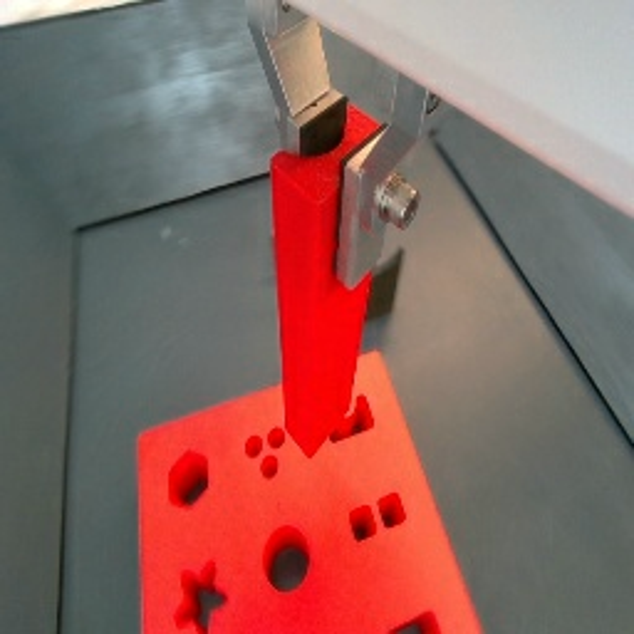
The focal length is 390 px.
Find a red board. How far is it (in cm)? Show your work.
Position in the image: (226, 489)
Edge pixels: (142, 499), (429, 493)
Span in pixels = sqrt((429 - 142)^2 + (499 - 493)^2) = 287 px
Physical span ≈ 23.2 cm
Distance from the camera = focal length * physical span / span in pixels = 390 * 23.2 / 287 = 31.5 cm
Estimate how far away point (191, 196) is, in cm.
55.5
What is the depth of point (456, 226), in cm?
52.2
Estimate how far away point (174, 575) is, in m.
0.29
